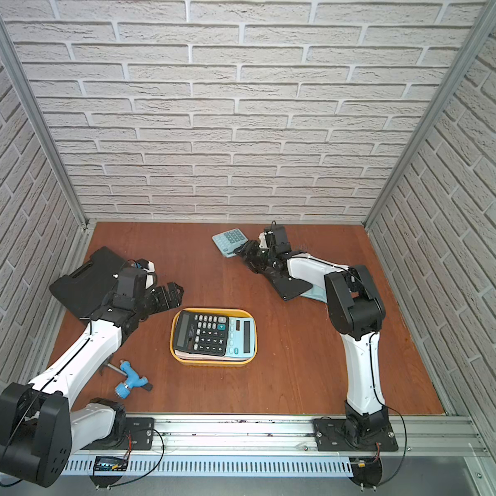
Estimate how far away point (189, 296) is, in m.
1.015
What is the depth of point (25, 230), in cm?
88.4
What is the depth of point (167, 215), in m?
1.255
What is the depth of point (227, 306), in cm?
99.3
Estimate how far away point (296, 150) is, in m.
1.023
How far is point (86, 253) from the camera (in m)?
1.134
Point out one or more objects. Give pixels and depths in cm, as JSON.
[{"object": "large black case", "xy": [80, 290], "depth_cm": 96.5}]
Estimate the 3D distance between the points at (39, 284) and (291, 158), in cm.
94.4
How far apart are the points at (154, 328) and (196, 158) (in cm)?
59.3
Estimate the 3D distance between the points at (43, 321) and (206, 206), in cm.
71.4
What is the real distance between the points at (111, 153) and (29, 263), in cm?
44.3
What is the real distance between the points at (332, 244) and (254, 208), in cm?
33.5
